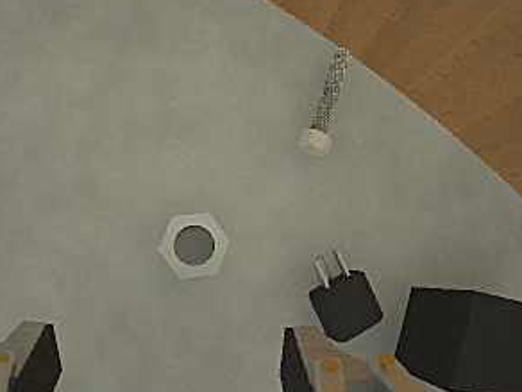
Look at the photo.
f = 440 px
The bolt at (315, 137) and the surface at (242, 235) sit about 0.067 m from each other.
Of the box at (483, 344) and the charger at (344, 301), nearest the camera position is the box.
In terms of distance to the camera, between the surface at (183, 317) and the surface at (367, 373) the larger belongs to the surface at (183, 317).
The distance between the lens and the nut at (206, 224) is 0.221 m.
